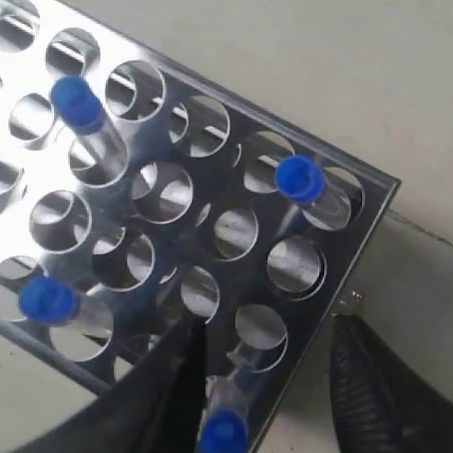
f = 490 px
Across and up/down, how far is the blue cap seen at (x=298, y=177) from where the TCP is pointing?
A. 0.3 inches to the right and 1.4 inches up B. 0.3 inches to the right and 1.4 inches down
A.
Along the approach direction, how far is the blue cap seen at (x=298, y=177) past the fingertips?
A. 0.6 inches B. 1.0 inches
B.
